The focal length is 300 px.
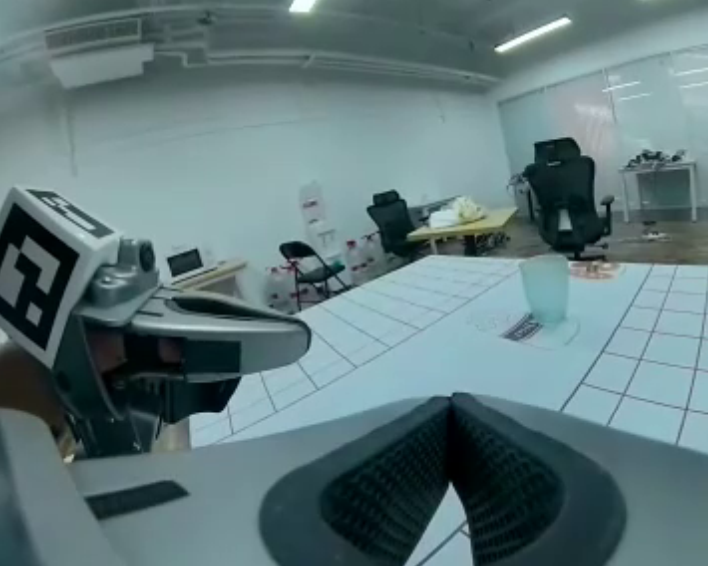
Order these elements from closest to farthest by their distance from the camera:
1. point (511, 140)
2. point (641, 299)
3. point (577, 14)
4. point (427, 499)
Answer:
point (427, 499), point (641, 299), point (577, 14), point (511, 140)

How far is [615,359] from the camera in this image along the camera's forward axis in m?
0.259

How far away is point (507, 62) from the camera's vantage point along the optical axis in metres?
3.926

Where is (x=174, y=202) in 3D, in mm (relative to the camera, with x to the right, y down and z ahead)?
(-1878, -763, 3032)

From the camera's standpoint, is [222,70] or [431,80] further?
[431,80]

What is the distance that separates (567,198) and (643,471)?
2218 mm

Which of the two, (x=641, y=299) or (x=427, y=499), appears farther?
(x=641, y=299)

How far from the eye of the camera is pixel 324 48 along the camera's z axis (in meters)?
3.094

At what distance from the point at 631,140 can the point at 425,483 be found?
16.101ft

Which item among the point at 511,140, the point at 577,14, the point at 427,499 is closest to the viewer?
the point at 427,499

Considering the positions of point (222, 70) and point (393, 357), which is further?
point (222, 70)

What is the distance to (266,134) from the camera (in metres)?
3.321

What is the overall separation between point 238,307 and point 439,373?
270 mm

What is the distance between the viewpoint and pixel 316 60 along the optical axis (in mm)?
3098

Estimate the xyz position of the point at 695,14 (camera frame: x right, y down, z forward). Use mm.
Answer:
(3847, -3317, 1195)

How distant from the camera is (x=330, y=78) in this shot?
3530 millimetres

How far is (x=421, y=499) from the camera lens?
9.0cm

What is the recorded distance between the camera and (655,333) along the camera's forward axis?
25.4 cm

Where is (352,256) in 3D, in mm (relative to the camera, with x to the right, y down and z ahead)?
(-30, -319, 3682)

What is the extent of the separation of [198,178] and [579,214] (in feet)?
11.740

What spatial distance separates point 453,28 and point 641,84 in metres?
2.990

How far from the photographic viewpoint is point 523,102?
3.963 metres

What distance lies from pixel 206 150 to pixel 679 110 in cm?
577.3
